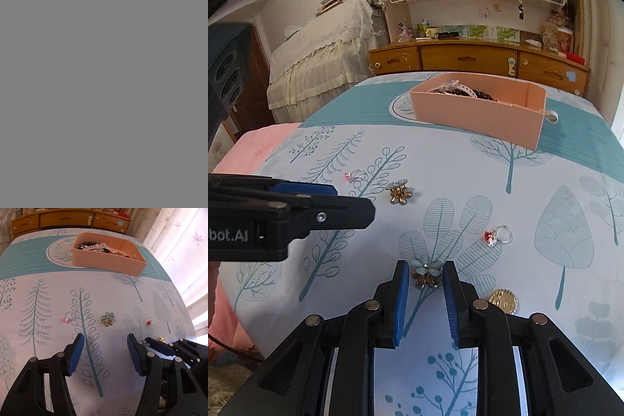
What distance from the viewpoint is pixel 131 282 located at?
0.225 metres

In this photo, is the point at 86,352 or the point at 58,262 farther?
the point at 58,262

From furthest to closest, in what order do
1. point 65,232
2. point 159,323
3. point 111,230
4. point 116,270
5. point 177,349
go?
point 111,230 > point 65,232 > point 116,270 > point 159,323 > point 177,349

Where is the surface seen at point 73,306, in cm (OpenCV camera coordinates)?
(-5.2, -0.9, 16.1)

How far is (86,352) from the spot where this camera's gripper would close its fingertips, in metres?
0.042

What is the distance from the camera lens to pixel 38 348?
0.117 meters

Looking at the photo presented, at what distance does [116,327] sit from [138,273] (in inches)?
6.27

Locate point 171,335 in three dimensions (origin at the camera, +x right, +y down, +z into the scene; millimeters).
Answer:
(157, 56, 188)

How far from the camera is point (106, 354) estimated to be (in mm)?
141

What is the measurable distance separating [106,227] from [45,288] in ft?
2.921

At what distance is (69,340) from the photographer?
137 mm

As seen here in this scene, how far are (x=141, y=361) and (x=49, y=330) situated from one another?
0.434ft

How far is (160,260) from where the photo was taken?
467 millimetres

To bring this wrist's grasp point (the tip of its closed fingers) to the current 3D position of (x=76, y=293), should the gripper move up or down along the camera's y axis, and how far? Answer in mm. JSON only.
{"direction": "up", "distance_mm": 65}

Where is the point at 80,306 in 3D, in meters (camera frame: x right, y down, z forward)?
(-0.040, -0.010, 0.165)

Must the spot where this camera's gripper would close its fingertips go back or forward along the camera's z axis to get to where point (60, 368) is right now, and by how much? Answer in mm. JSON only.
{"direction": "back", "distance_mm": 70}

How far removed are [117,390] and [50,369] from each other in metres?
0.116

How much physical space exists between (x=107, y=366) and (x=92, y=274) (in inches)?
7.27

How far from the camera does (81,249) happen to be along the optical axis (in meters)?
0.222

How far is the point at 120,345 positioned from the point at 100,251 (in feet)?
0.622

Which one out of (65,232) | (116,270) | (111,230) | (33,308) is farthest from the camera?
(111,230)

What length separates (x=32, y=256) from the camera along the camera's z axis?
0.618 feet

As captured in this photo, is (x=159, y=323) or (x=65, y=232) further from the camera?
(x=65, y=232)

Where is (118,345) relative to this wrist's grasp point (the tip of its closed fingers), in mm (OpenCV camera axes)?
(20, 24, 20)

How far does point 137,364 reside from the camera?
7.8cm

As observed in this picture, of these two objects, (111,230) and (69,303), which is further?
(111,230)

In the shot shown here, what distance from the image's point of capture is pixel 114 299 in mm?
189
